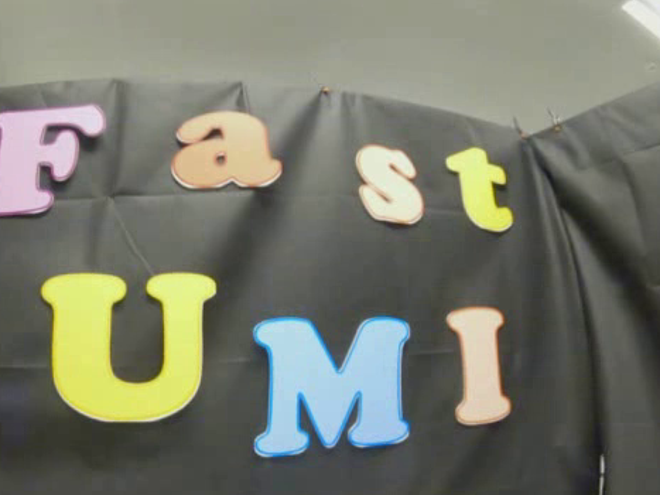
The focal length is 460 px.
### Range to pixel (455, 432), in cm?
98.5 centimetres.

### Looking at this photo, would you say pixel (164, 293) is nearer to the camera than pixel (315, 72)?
Yes.

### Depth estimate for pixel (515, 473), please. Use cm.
97.7 centimetres.

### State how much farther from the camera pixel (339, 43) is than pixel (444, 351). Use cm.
117.7 centimetres.

